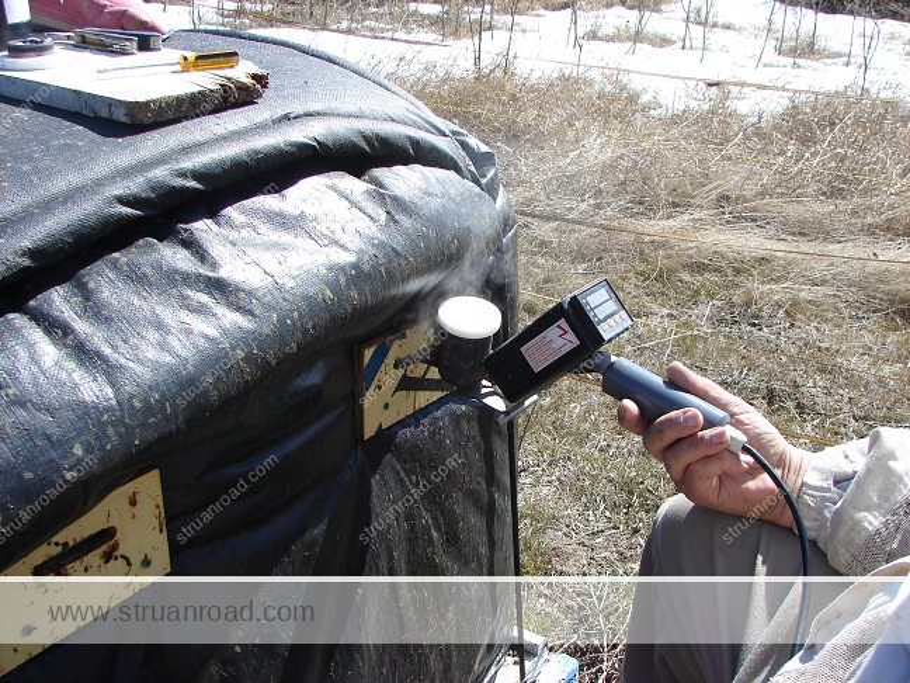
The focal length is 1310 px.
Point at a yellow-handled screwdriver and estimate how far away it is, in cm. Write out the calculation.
Location: (191, 62)
Endpoints: (99, 70), (239, 58)
Size in the image = √((239 − 99)² + (70 − 58)²) = 141 px
True size ≈ 16.0 cm
Depth = focal length × true size ÷ size in the image = 1310 × 16.0 ÷ 141 = 148.7 cm
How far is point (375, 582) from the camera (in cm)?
145.3
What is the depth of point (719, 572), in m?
1.60
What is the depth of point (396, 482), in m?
1.48
